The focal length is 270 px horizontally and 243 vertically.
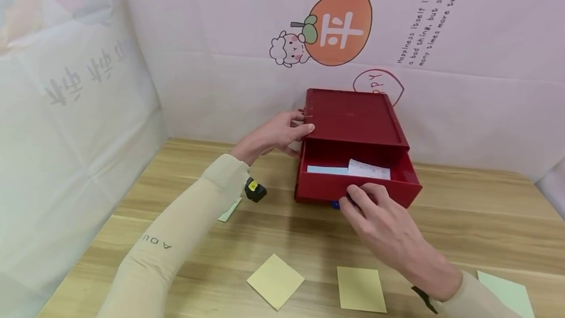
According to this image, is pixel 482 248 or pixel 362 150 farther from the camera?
pixel 482 248

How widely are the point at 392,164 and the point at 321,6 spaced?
352mm

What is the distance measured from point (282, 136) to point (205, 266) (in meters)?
0.314

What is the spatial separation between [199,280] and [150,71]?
1.710 feet

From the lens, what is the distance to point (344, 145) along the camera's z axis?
0.495 metres

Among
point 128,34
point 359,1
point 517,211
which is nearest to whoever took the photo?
point 359,1

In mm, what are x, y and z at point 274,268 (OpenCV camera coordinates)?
(-16, 228, 521)

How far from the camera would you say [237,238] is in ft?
1.869

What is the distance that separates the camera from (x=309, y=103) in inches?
22.70

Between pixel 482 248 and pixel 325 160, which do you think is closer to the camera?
pixel 325 160

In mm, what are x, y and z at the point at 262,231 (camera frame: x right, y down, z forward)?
(-43, 171, 585)

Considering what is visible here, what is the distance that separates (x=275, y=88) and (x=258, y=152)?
0.269 m

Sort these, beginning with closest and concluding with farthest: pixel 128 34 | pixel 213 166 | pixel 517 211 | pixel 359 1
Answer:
pixel 213 166 → pixel 359 1 → pixel 128 34 → pixel 517 211

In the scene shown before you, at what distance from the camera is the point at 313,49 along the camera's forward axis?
0.548 m

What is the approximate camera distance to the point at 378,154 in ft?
1.667

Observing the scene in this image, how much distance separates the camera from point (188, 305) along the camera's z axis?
0.468m

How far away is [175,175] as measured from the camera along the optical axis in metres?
0.681

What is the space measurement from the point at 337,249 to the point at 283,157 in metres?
0.313

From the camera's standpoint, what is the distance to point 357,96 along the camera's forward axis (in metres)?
0.612

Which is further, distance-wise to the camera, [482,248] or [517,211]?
[517,211]

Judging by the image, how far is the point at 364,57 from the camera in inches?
21.90

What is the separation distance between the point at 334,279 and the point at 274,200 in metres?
0.215

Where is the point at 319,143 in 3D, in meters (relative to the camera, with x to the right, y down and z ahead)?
(0.067, -0.031, 0.490)
